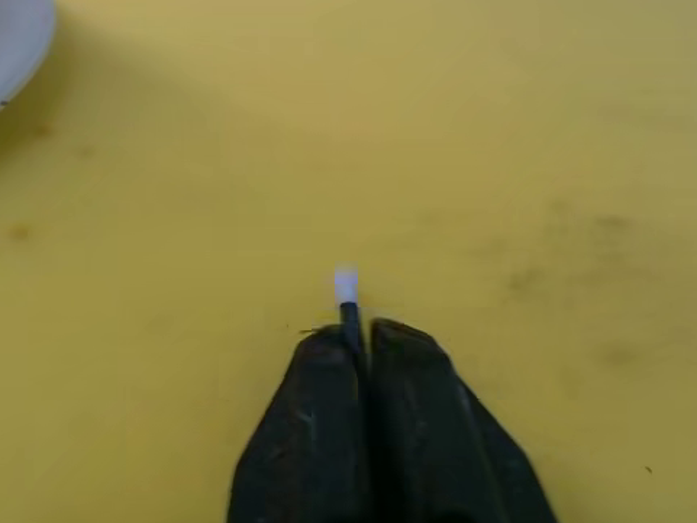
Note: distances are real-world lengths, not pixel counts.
Q1. The point at (x=674, y=320) is how far from the point at (x=120, y=402)? Reply in plain English.
A1. The distance separating the point at (x=120, y=402) and the point at (x=674, y=320) is roughly 11.0 centimeters.

Q2. What's the camera's distance to the match near (x=344, y=296)? Reply in plain English.
A2. From where the picture was taken, the match near (x=344, y=296) is about 11.3 centimeters away.

Q3. Estimate how far from the lens the point at (x=674, y=320) is. Reply in plain English.
A3. Along the camera's viewing axis, the point at (x=674, y=320) is 12.1 centimeters out.

Q4. Is the point at (x=507, y=283) less than 5.8 centimeters out from the lens? Reply YES or NO.
A4. NO

